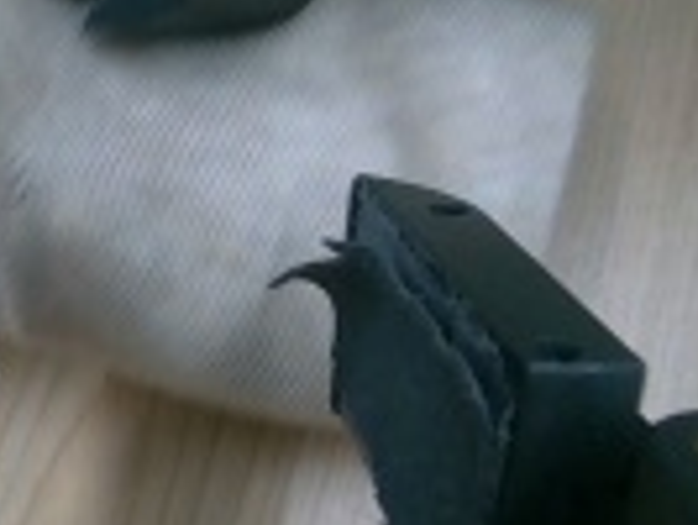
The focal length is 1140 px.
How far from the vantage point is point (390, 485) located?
0.312 feet

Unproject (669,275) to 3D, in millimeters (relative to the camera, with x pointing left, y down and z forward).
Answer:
(-37, 2, 149)

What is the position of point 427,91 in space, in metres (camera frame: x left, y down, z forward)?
(-0.006, -0.015, 0.109)

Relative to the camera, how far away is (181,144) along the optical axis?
11.3 centimetres

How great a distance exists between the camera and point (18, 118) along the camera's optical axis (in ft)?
0.353

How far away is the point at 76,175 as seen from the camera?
11.0 centimetres

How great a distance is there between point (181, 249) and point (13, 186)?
18mm

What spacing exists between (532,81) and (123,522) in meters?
0.064

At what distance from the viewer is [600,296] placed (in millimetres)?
147

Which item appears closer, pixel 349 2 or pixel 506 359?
pixel 506 359

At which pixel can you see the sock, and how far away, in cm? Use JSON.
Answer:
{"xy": [202, 212], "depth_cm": 11.2}

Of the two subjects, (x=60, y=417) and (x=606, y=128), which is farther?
(x=606, y=128)

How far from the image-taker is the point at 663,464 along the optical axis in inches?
3.06

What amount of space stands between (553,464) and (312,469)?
0.185 feet

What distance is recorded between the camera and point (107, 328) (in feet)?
0.367

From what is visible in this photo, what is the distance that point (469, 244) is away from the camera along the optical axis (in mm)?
93
